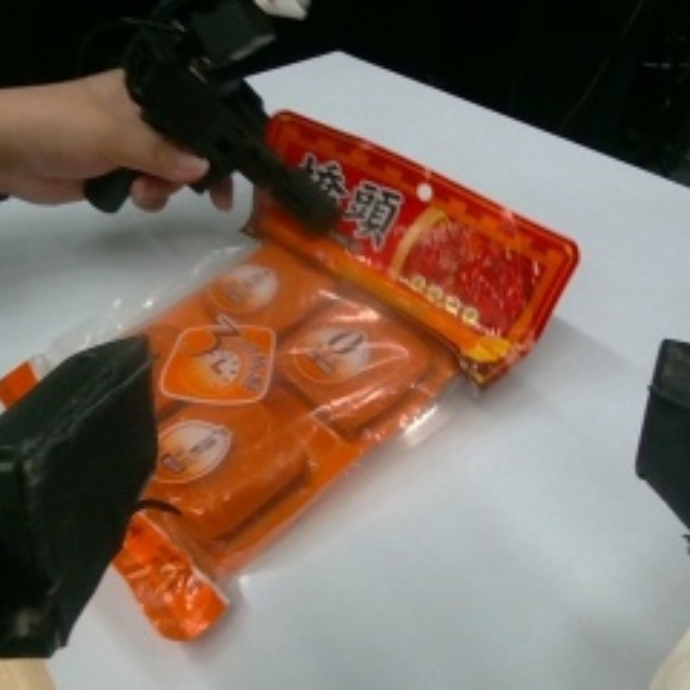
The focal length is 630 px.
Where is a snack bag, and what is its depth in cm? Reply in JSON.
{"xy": [317, 346], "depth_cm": 30.8}
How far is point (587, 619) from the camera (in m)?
0.229
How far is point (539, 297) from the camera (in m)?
0.299
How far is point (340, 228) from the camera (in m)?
0.352
